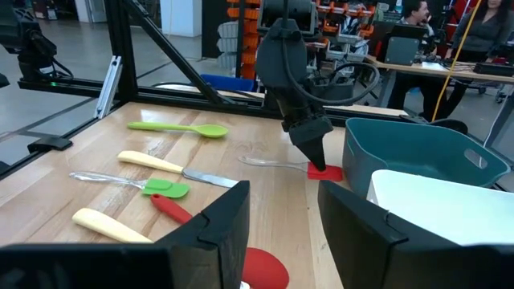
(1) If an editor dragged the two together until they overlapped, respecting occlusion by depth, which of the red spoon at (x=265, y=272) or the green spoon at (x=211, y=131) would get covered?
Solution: the green spoon
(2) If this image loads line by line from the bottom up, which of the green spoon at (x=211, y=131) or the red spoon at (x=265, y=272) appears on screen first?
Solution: the red spoon
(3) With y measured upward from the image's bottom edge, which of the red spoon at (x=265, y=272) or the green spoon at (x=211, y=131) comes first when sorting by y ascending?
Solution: the red spoon
